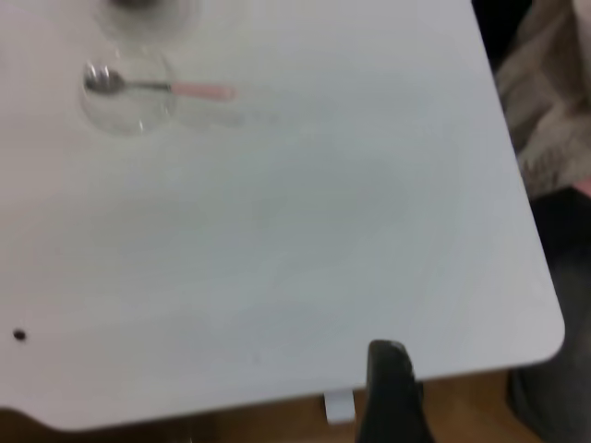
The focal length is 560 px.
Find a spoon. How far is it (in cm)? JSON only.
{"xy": [103, 80], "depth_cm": 52.4}
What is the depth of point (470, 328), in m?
0.458
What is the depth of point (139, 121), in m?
0.512
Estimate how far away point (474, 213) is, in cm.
49.1
